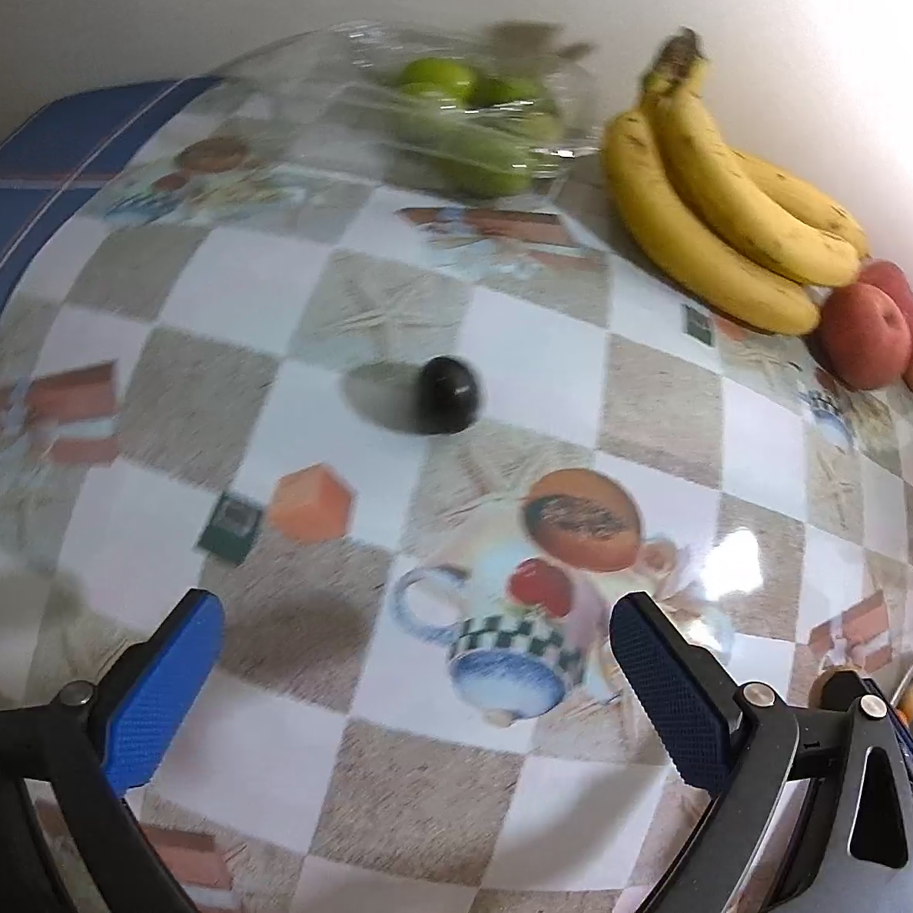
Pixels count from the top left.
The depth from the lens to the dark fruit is 16 cm.
